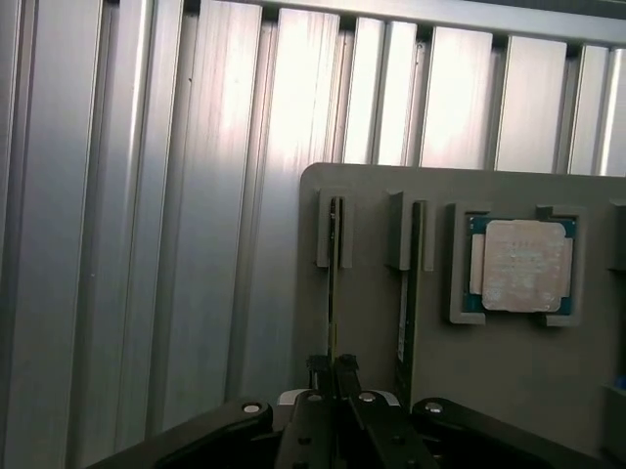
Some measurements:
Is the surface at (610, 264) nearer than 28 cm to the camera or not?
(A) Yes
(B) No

(A) Yes

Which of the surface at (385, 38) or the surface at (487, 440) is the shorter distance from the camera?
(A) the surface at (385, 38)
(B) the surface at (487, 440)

(B) the surface at (487, 440)

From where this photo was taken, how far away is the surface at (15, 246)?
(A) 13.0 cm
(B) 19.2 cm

(B) 19.2 cm

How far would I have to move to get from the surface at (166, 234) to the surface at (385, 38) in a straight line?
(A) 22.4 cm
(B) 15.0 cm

(B) 15.0 cm

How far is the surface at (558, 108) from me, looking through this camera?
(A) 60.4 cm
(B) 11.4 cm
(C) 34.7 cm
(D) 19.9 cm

(D) 19.9 cm

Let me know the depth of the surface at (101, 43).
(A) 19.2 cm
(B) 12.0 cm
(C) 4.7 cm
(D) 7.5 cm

(A) 19.2 cm

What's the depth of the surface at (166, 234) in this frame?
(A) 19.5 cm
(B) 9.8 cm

(A) 19.5 cm

